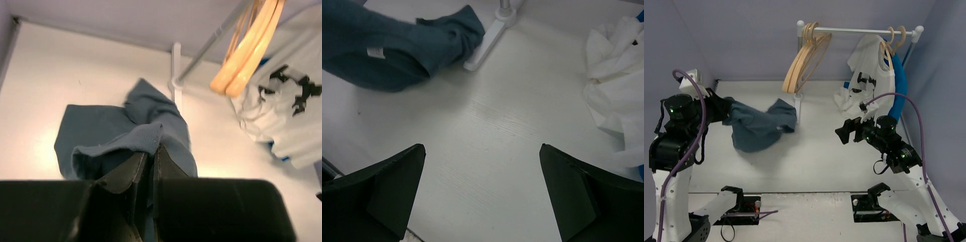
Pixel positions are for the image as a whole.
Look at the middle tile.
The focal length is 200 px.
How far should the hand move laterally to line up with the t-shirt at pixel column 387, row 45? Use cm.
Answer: 17.6 cm to the left to line up with the t-shirt at pixel column 387, row 45.
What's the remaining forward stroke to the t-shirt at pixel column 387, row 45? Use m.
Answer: Around 0.261 m to go.
